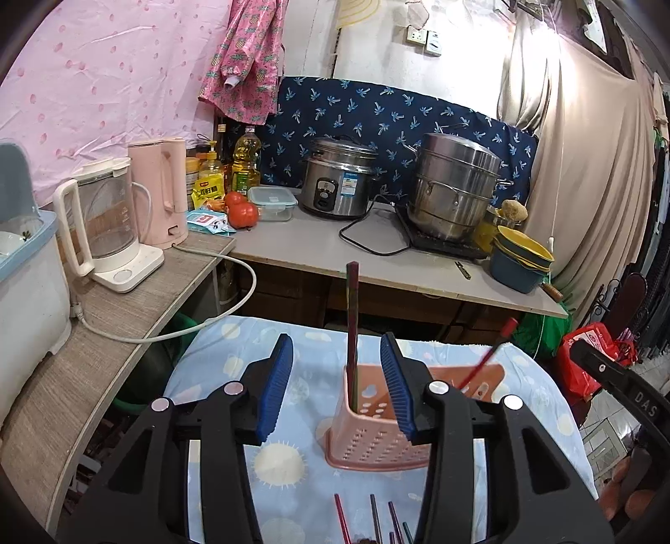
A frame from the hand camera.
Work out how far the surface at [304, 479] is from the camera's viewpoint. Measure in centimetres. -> 23.0 cm.
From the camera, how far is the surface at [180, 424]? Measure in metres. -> 0.061 m.
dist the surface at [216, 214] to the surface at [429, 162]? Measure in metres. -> 0.642 m.
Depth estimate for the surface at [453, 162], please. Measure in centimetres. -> 64.2 cm.
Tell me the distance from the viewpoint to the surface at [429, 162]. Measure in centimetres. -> 69.3 cm.
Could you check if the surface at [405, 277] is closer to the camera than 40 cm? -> No.
